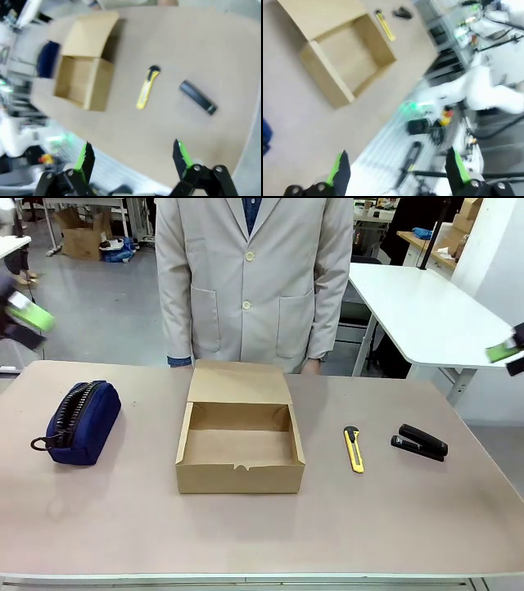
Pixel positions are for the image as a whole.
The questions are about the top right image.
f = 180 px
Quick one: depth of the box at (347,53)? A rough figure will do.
It's roughly 54 centimetres from the lens.
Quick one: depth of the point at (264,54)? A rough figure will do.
It's roughly 35 centimetres from the lens.
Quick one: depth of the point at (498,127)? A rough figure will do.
It's roughly 306 centimetres from the lens.
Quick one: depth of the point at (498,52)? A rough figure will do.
It's roughly 282 centimetres from the lens.
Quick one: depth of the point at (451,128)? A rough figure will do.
It's roughly 119 centimetres from the lens.
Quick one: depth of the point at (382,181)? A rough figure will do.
It's roughly 73 centimetres from the lens.
